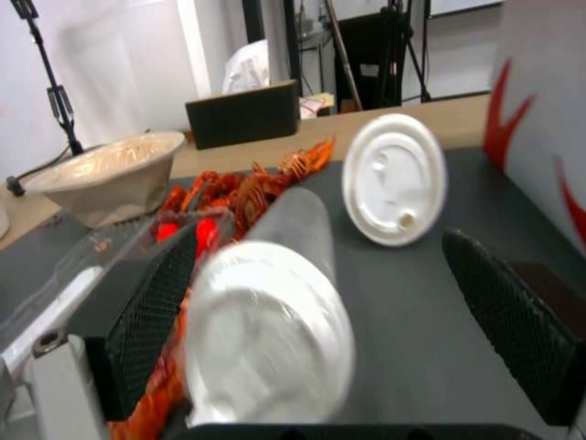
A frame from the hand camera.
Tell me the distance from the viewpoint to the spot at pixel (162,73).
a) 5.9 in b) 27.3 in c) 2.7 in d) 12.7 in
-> b
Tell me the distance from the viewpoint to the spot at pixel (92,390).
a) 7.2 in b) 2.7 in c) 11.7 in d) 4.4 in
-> b
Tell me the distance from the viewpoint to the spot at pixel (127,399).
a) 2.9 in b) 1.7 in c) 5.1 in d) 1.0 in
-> a
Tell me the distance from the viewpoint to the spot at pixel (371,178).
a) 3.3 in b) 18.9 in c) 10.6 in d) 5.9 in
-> c
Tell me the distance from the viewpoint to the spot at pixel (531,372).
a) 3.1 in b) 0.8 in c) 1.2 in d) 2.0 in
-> a
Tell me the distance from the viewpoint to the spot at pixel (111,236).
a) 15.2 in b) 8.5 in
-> a
